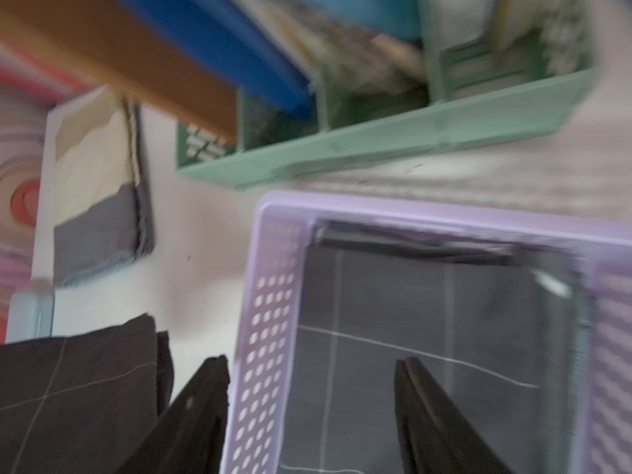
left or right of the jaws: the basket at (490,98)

Confirmed: right.

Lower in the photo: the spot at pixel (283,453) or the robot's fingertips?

In the photo, the spot at pixel (283,453) appears lower than the robot's fingertips.

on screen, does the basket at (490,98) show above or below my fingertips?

The basket at (490,98) appears above the fingertips in the 2D image.

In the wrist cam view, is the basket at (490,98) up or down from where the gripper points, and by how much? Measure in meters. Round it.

Nudge it 0.06 m up.

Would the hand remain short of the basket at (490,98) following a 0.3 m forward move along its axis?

no

